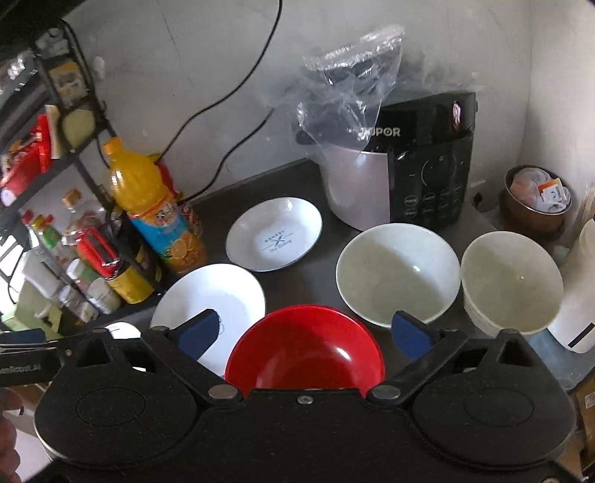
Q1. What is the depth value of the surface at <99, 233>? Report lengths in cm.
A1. ~36.2 cm

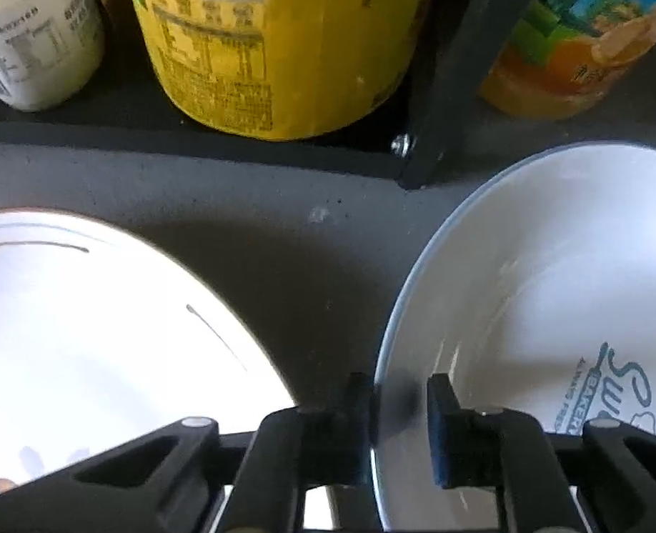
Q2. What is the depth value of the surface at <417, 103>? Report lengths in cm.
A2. ~16.8 cm

